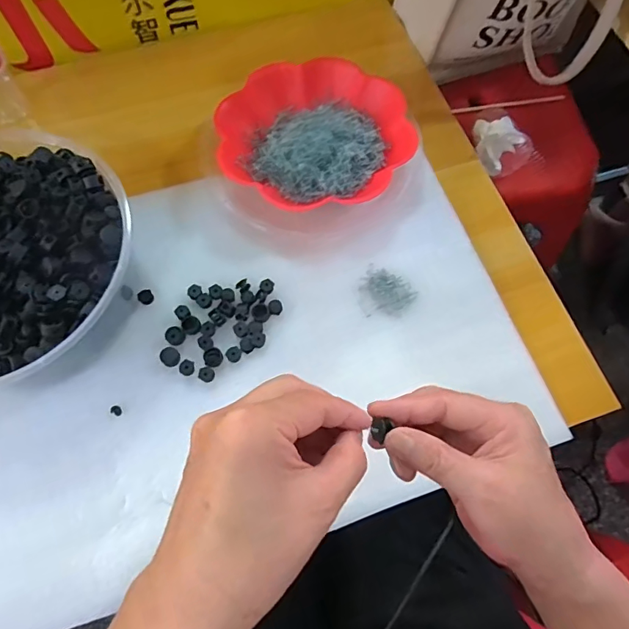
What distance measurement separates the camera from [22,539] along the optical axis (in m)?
0.399

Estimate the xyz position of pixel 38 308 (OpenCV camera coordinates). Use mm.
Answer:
(-223, -5, 370)

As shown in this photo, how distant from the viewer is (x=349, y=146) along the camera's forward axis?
0.491 metres

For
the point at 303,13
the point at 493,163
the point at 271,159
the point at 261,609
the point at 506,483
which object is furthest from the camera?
the point at 303,13

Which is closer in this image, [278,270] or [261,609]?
[261,609]

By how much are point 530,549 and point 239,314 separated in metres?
0.310

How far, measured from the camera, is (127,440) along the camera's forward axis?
0.429 metres

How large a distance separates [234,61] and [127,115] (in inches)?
7.47

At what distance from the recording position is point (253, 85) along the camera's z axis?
52.7cm

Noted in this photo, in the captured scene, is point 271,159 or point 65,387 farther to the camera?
point 271,159

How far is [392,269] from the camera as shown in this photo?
484 mm

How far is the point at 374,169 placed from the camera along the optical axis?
493mm

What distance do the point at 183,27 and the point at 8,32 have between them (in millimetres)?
212

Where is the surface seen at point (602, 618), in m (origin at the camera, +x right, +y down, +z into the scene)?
(0.162, 0.171, 0.257)

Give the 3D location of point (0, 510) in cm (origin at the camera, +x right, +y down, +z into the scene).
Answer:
(-27.7, 17.3, 40.3)

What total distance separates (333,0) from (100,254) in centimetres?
55.9

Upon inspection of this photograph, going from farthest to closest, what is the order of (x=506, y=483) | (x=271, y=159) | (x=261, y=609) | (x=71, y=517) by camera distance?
(x=271, y=159)
(x=71, y=517)
(x=506, y=483)
(x=261, y=609)

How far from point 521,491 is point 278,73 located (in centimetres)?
49.5

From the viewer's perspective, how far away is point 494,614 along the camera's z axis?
0.404 m

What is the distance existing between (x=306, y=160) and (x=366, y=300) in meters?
0.163

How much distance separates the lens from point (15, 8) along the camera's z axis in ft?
1.790

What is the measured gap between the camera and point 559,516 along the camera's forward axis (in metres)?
0.254

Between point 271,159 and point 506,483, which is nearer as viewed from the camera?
point 506,483
